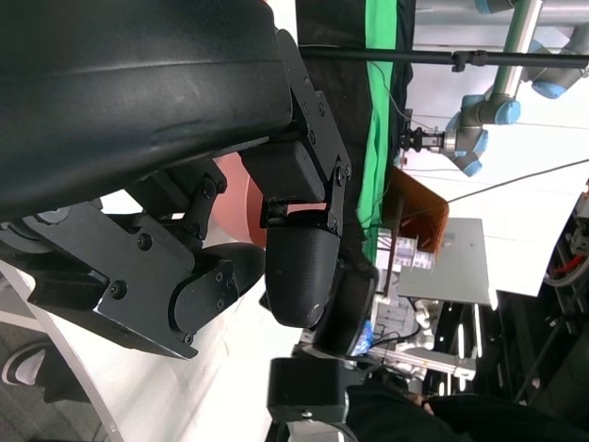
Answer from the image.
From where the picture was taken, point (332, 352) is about 12.2 in away.
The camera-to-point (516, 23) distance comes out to 46.6 in.
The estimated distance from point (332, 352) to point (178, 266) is 9.5 in.
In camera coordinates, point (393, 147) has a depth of 52.6 in.
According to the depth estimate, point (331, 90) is 36.8 in from the camera.
